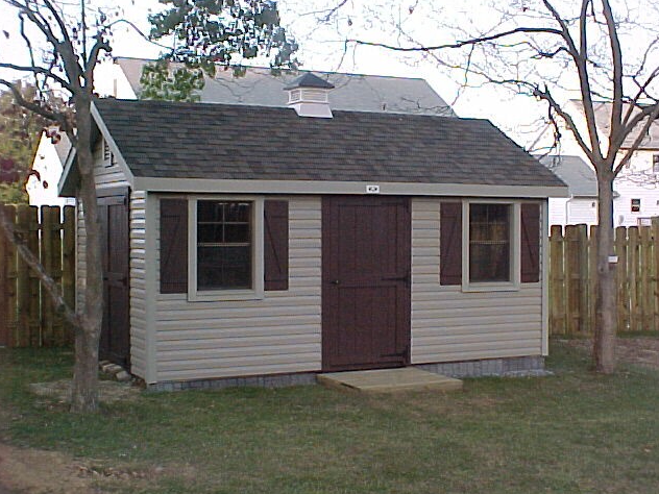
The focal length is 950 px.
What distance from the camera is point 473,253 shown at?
12.2 meters

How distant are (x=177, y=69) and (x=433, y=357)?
9.42m

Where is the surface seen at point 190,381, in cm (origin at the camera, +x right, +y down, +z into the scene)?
(-154, 150, 1051)

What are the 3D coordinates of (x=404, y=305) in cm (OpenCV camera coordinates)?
(92, 73, 1166)

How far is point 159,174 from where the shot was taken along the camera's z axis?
10125mm

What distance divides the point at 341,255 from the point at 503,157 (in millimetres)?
3021

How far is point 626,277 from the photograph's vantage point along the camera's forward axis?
1652cm

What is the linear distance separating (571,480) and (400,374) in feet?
14.0

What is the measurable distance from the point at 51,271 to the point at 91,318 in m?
4.99

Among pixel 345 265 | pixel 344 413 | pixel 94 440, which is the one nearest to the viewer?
pixel 94 440

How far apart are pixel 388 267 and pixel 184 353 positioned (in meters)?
2.74

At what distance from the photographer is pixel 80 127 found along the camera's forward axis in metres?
8.71

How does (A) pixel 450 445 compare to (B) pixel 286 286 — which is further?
(B) pixel 286 286

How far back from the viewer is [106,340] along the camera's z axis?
477 inches

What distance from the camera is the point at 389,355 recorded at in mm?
11625

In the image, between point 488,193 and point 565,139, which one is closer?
point 488,193

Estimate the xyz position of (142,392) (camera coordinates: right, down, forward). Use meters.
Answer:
(-2.02, 1.57, 10.23)

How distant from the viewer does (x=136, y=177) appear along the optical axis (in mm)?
9969

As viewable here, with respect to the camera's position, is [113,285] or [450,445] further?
[113,285]

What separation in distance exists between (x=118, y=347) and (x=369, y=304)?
311 cm

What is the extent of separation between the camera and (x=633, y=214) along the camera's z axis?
4066 cm

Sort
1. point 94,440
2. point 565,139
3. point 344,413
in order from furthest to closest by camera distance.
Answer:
point 565,139, point 344,413, point 94,440

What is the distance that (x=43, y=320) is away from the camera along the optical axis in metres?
13.5
